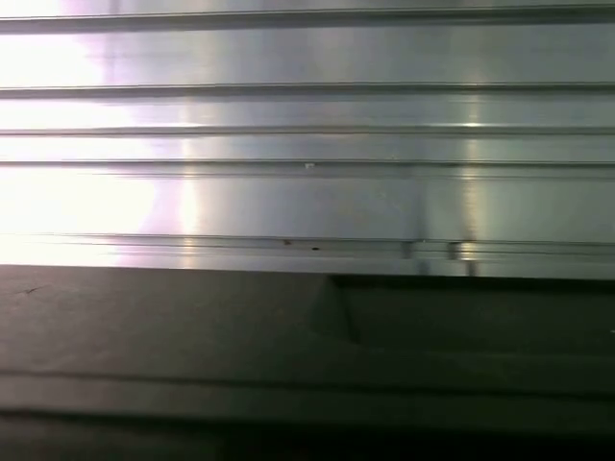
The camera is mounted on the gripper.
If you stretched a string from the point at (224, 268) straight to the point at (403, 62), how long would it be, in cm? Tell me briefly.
Between the point at (224, 268) and the point at (403, 62), the distance is 14.1 centimetres.
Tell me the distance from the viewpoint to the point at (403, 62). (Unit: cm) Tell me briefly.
The camera sees the point at (403, 62) at a depth of 17.8 centimetres.
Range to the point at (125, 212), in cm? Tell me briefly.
The distance between the lens and the point at (125, 212) is 21.4 centimetres.
